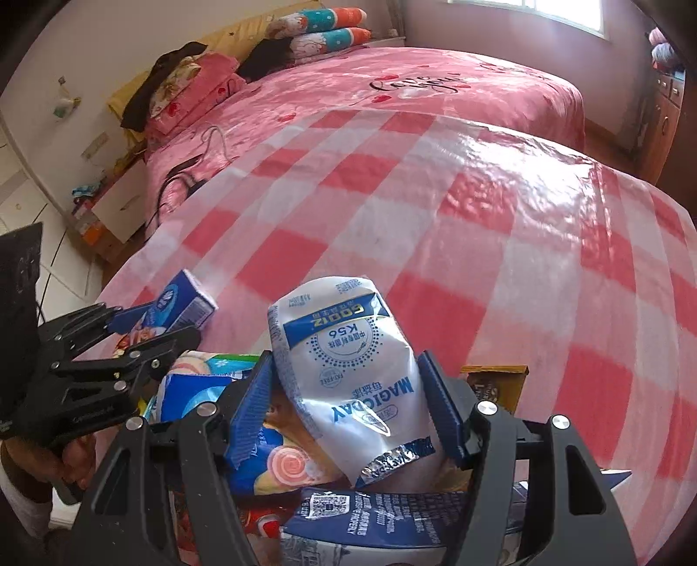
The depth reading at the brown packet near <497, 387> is 4 in.
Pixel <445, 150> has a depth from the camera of 9 in.
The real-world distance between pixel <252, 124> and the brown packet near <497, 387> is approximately 37 in.
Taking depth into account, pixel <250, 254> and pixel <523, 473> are 9 in apart.
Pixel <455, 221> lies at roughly 7 in from the camera.
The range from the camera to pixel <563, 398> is 4 in.
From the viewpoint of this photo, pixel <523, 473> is 3 in away.
